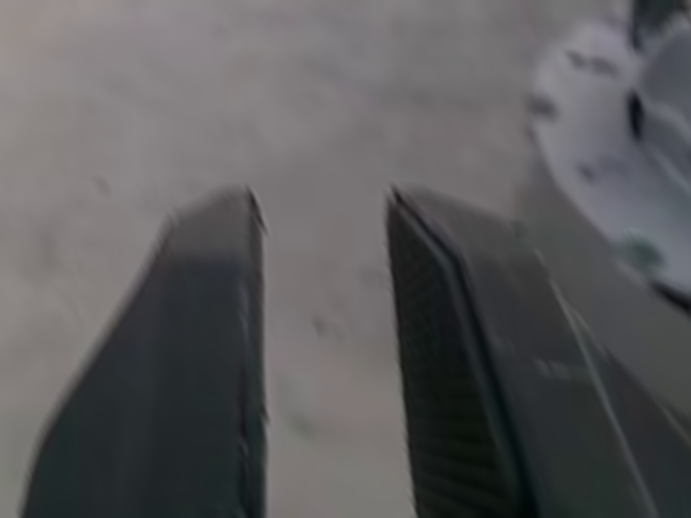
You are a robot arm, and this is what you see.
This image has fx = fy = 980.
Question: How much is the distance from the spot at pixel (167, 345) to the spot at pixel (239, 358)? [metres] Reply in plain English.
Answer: The estimated distance from the spot at pixel (239, 358) to the spot at pixel (167, 345) is 0.005 metres.

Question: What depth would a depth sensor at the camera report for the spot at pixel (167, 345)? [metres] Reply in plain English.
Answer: The z-distance from the camera to the spot at pixel (167, 345) is 0.071 metres.

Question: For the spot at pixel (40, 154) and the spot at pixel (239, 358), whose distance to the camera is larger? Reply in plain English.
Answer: In this photo, of the spot at pixel (40, 154) and the spot at pixel (239, 358), the more distant one is the spot at pixel (40, 154).

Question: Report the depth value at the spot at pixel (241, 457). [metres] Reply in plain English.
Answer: The spot at pixel (241, 457) sits 0.063 metres from the camera.

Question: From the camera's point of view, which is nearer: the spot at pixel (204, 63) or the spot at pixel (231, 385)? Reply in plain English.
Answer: When the spot at pixel (204, 63) and the spot at pixel (231, 385) are compared by distance to the camera, the closer is the spot at pixel (231, 385).

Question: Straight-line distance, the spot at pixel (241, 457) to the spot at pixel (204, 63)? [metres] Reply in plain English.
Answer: Taking depth into account, the spot at pixel (241, 457) and the spot at pixel (204, 63) are 0.161 metres apart.

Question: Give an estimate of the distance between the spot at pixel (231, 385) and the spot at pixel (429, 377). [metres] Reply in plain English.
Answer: The distance of the spot at pixel (231, 385) from the spot at pixel (429, 377) is about 0.018 metres.

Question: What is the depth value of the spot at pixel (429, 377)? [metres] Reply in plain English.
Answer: From the viewpoint of this photo, the spot at pixel (429, 377) is 0.080 metres away.

